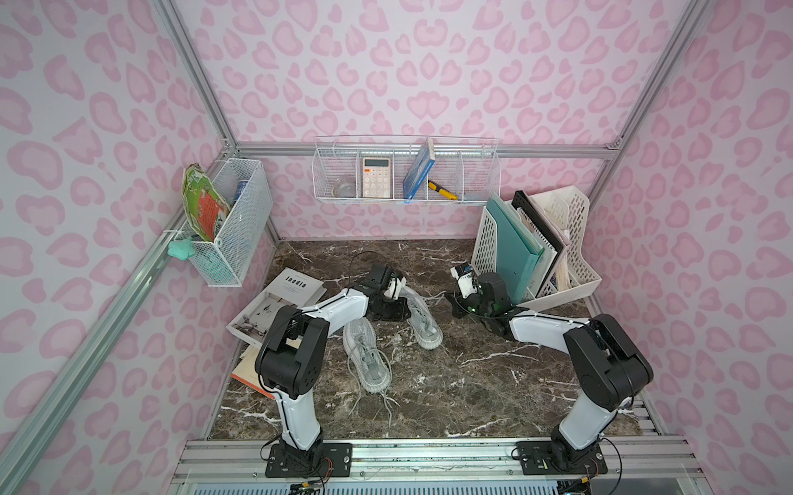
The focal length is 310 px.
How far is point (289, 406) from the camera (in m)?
0.547
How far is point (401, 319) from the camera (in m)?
0.845
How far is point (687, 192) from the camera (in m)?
0.769
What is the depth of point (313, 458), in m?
0.656
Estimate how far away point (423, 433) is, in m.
0.793
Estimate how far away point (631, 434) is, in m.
0.786
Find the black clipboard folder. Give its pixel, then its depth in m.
(521, 200), 0.910 m
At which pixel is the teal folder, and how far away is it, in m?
(520, 251), 0.785 m
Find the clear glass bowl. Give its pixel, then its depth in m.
(345, 189), 0.946 m
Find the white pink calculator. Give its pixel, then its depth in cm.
(376, 172), 96.4 cm
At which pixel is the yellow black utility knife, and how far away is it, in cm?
(445, 192), 99.2 cm
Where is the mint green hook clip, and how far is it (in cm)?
(182, 249), 63.9 cm
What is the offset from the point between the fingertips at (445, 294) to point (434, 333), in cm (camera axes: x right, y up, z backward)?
-3.7, -11.2, 3.1
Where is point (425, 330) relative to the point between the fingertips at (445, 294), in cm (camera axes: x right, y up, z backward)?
-6.4, -10.0, 3.8
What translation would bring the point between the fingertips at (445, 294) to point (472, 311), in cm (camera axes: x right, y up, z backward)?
5.9, -3.3, 11.6
